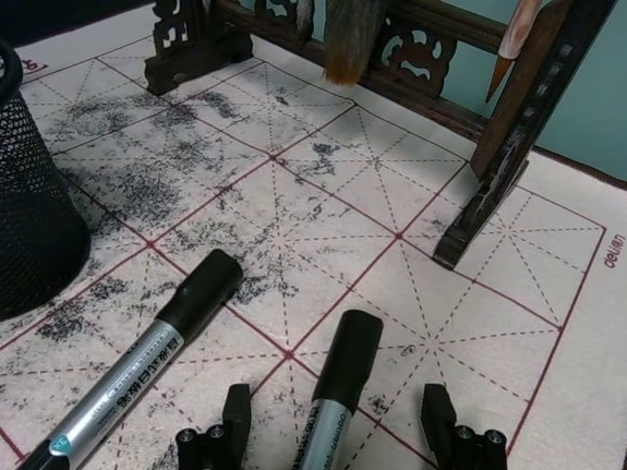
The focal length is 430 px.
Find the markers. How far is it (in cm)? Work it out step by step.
Location: (134, 371)
Endpoints: (95, 384), (125, 411)
Span in pixels = sqrt((125 - 95)^2 + (411 - 384)^2) = 40 px
Real span: about 1.7 cm
Distance = focal length * real span / span in pixels = 430 * 1.7 / 40 = 18.3 cm
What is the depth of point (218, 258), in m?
0.21
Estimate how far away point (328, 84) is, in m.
0.36
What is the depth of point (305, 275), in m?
0.23
